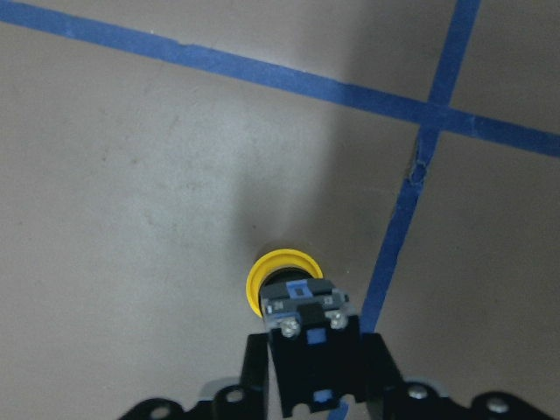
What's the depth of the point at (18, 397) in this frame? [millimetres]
~232 mm

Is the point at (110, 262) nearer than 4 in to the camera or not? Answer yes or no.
No

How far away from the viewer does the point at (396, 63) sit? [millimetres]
~181 mm

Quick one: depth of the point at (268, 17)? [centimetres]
~17.7 cm

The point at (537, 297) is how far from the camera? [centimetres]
~20.7 cm

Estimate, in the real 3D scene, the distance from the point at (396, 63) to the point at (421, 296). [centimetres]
~11.5 cm

